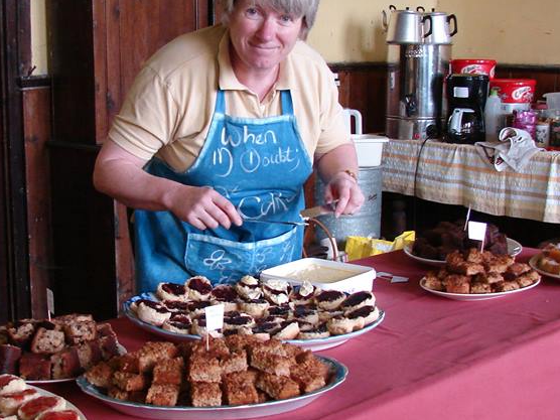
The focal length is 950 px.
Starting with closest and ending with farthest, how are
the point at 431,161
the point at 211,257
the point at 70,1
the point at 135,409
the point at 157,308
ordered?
the point at 135,409, the point at 157,308, the point at 211,257, the point at 70,1, the point at 431,161

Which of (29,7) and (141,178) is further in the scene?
(29,7)

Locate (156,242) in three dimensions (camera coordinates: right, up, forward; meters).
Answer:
(-0.36, -0.09, 2.75)

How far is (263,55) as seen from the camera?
8.13ft

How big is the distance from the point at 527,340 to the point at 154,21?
2.93m

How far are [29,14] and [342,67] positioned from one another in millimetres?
2197

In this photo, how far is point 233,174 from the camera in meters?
2.68

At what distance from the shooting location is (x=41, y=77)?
471 centimetres

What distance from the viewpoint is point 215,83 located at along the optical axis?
2621 mm

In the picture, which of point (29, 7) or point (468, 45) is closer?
point (29, 7)

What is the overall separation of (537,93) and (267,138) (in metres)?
3.74

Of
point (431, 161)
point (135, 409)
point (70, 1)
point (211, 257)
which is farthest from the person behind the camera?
point (431, 161)

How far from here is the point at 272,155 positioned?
8.93ft

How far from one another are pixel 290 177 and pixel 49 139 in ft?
7.65

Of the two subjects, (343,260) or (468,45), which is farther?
(468,45)

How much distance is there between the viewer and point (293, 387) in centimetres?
170

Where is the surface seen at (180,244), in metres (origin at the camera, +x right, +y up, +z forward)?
(-0.28, -0.10, 2.69)

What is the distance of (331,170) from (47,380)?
1369 millimetres

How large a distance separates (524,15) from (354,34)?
1.07 m

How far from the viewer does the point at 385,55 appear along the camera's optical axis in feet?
20.9

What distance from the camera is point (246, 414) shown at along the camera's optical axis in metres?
1.66

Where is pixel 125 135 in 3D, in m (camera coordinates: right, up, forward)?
(-0.42, 0.20, 2.57)

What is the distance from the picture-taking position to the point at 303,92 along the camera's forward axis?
9.09 feet
